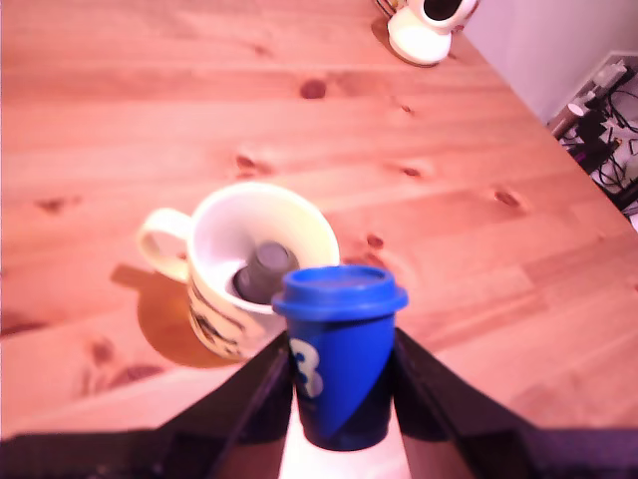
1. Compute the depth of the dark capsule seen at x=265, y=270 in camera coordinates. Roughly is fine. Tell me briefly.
The z-distance from the camera to the dark capsule seen at x=265, y=270 is 27 centimetres.
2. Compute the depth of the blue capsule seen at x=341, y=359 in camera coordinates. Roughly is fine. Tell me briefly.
The blue capsule seen at x=341, y=359 is at a depth of 11 centimetres.
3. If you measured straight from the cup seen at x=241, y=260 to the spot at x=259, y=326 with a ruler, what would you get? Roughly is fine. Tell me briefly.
The cup seen at x=241, y=260 and the spot at x=259, y=326 sit about 8 centimetres from each other.
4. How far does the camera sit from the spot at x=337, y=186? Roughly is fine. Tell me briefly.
The spot at x=337, y=186 sits 40 centimetres from the camera.
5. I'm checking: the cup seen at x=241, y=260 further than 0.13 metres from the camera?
Yes
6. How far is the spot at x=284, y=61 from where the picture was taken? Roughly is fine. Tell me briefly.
Along the camera's viewing axis, the spot at x=284, y=61 is 49 centimetres out.
